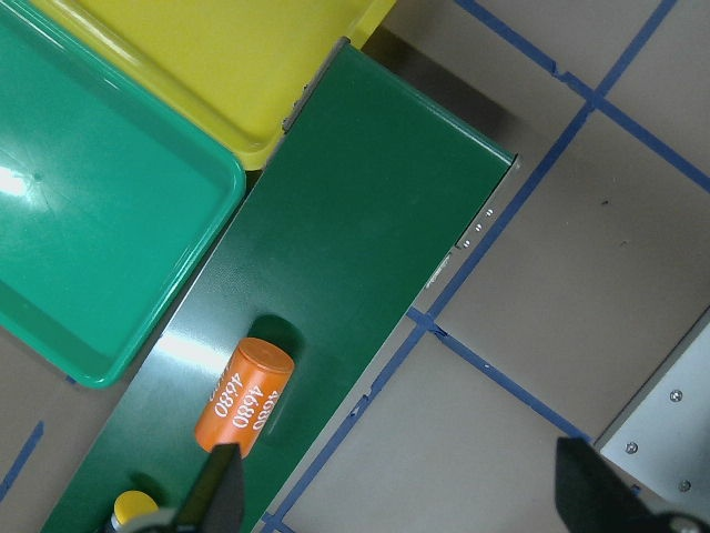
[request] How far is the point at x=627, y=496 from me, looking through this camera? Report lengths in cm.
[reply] Looks like 11.2 cm.
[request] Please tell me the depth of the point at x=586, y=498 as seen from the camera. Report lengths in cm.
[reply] The camera is 12.5 cm from the point at x=586, y=498.
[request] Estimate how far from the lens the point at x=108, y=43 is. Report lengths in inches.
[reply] Close to 16.8 in.
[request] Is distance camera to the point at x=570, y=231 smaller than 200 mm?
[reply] Nope
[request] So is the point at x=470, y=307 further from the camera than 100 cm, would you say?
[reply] Nope
